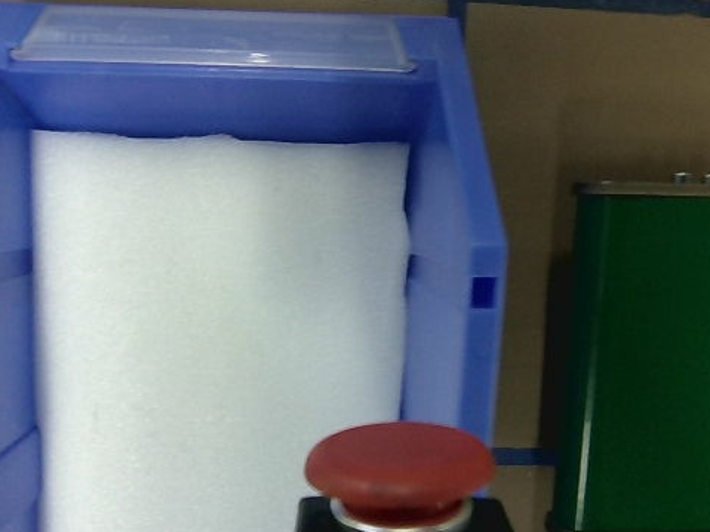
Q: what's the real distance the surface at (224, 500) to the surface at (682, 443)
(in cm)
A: Around 21.6 cm.
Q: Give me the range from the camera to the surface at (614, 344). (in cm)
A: Maybe 30.9 cm.
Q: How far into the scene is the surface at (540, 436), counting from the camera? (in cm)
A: The surface at (540, 436) sits about 36.9 cm away.
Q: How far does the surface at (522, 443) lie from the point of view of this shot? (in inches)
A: 14.5 in.
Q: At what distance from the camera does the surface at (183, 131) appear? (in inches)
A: 12.1 in from the camera.
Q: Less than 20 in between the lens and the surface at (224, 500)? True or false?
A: True.
